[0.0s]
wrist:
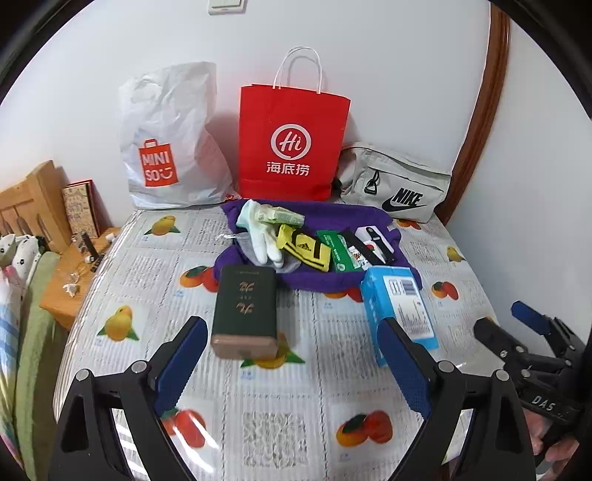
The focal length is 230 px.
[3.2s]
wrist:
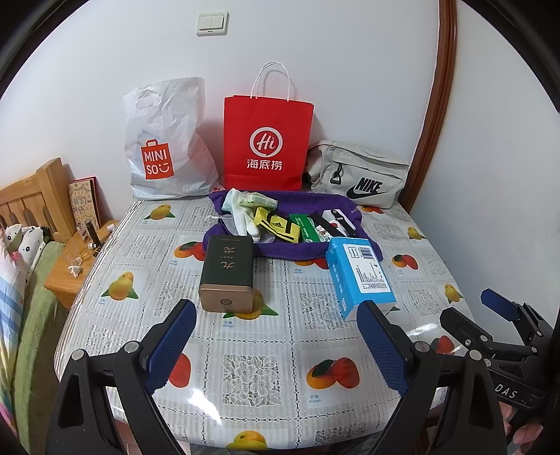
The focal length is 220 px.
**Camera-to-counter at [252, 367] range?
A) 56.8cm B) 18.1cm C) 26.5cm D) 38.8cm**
C)

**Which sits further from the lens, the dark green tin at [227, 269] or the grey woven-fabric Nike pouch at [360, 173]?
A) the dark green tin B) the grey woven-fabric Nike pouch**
B)

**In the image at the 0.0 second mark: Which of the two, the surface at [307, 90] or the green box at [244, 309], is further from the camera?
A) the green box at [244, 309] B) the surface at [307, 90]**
B)

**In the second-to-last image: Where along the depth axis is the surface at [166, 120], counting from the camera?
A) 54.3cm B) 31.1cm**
B)

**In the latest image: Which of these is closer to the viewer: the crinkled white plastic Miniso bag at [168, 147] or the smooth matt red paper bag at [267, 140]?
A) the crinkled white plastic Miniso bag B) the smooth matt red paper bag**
A)

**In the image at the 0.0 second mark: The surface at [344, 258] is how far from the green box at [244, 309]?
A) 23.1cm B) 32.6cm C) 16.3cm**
A)

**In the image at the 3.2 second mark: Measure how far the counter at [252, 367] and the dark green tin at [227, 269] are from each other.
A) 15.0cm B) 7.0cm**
A)

